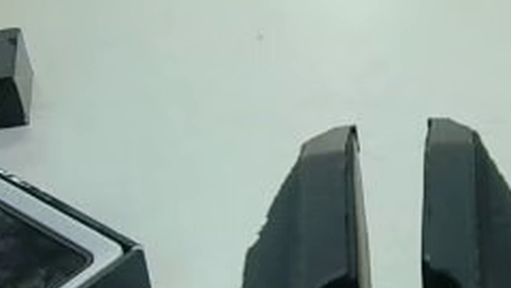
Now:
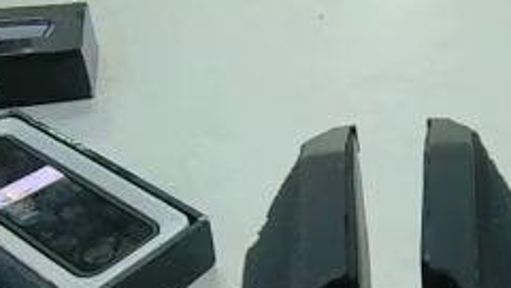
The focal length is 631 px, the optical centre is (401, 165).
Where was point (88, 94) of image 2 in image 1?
[21, 122]
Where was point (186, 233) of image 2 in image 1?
[119, 263]
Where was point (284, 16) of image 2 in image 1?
[223, 36]
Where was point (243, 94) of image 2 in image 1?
[181, 118]
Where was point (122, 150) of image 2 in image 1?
[57, 178]
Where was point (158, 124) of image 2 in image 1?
[94, 150]
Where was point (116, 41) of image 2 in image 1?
[51, 65]
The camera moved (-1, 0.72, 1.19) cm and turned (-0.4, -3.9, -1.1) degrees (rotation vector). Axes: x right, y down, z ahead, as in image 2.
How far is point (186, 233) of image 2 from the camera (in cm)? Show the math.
In image 1: (119, 263)
Lens distortion: small
Corrected for the turn = (119, 263) rotated by (0.4, 3.9, 1.1) degrees = (168, 251)
Shift in x = 168 - 186 = -18 px
Pixels from centre = 168 - 401 = -233 px
Depth = (focal length * move right - pixels from centre * move ahead) / shift = (631 * (-1) - (-233) * 1.19) / (-18) = (-631 - (-277.27)) / (-18) = -353.73 / (-18) = 19.7 cm
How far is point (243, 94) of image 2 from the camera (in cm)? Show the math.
In image 1: (181, 118)
Lens distortion: small
Corrected for the turn = (181, 118) rotated by (0.4, 3.9, 1.1) degrees = (229, 111)
Shift in y = 111 - 94 = 17 px
Pixels from centre = 111 - 165 = -54 px
Depth = (focal length * move down - pixels from centre * move ahead) / shift = (631 * 0.72 - (-54) * 1.19) / 17 = (454.32 - (-64.26)) / 17 = 518.58 / 17 = 30.5 cm
